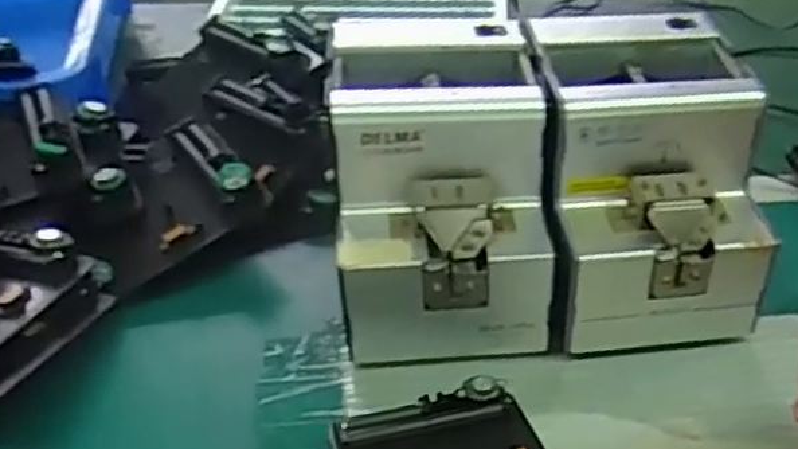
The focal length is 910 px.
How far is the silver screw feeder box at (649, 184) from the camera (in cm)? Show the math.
Edge pixels: (654, 12), (654, 348)
True size ~ 21.8 cm
Size in the image = 348 - 12 = 336 px
Distance from the camera = focal length * true size / size in the image = 910 * 21.8 / 336 = 59.0 cm
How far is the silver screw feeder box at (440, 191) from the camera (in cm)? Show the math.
Edge pixels: (431, 18), (450, 359)
True size ~ 21.5 cm
Size in the image = sqrt((450 - 431)**2 + (359 - 18)**2) = 342 px
Distance from the camera = focal length * true size / size in the image = 910 * 21.5 / 342 = 57.2 cm
